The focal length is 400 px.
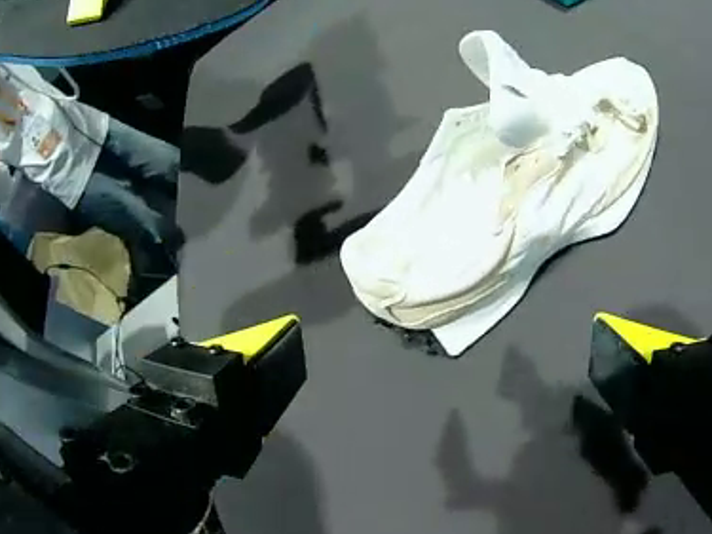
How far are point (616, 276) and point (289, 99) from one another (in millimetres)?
490

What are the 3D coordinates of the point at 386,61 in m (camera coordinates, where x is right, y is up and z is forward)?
(0.032, 0.265, 0.475)

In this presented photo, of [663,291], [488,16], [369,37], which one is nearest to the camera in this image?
[663,291]

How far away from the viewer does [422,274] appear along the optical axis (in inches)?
9.08

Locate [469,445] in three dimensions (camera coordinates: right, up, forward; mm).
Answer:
(74, -133, 265)

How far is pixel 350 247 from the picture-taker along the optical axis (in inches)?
9.33

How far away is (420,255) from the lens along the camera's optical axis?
0.768 ft

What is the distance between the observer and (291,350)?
0.116m

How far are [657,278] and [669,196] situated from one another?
0.070m

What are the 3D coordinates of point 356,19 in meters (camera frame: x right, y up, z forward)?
(-0.016, 0.392, 0.564)

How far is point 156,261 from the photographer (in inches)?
67.33

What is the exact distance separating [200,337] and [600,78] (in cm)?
48.1

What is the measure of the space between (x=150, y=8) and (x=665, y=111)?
39.5 centimetres

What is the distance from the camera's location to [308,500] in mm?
311

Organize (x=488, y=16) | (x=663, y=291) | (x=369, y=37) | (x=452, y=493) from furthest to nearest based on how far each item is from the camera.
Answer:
(x=369, y=37), (x=488, y=16), (x=452, y=493), (x=663, y=291)

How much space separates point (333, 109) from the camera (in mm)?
488

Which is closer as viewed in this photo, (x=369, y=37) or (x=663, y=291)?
(x=663, y=291)

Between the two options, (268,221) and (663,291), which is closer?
(663,291)

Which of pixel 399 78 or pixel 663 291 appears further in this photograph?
pixel 399 78

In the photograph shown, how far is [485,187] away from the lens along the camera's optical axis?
232mm

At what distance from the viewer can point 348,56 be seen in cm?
52.6

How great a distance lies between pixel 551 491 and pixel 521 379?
88 mm

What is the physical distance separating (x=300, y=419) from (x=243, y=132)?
1.403 feet
